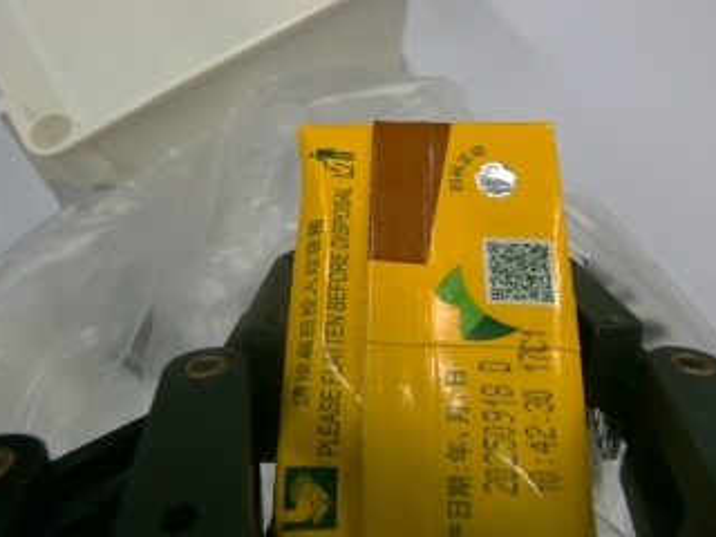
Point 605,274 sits 0.19 meters from the camera.
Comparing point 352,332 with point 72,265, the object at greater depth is point 72,265.
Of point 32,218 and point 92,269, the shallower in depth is point 92,269.
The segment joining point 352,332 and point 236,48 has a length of 0.16 meters.
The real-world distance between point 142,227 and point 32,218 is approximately 0.11 meters.
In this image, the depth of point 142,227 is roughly 0.20 meters.
